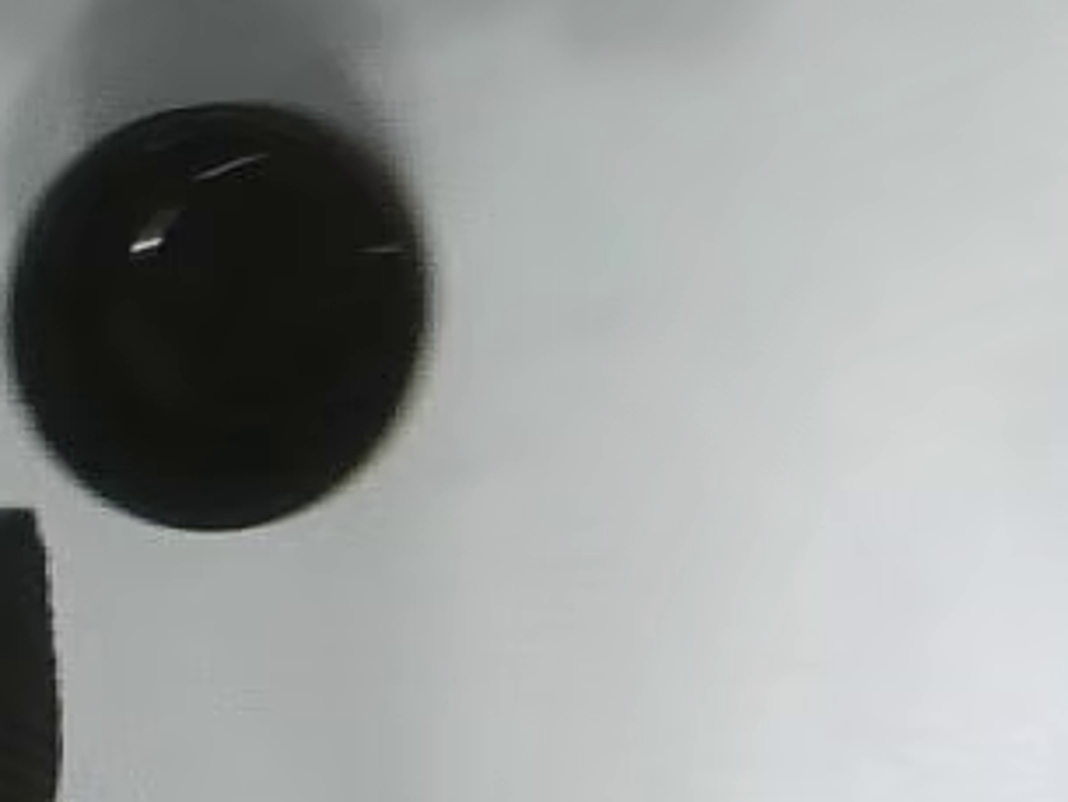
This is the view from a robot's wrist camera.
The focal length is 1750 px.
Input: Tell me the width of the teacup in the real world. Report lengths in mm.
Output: 60
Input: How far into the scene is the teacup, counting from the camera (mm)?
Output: 252
